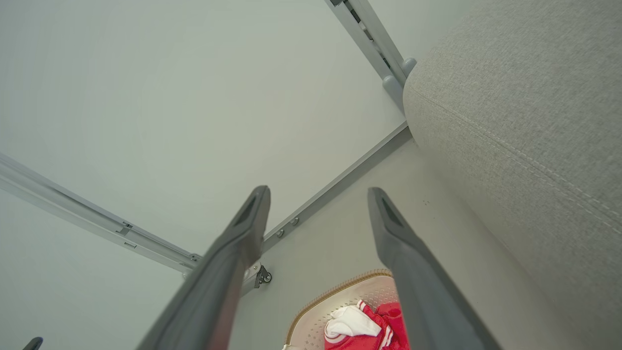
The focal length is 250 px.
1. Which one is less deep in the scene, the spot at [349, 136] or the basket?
basket
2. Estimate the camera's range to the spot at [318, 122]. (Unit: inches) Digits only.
28.7
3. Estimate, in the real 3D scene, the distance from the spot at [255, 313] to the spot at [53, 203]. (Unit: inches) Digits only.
27.7
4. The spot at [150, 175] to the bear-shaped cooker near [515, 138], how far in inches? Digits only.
Not in the image.
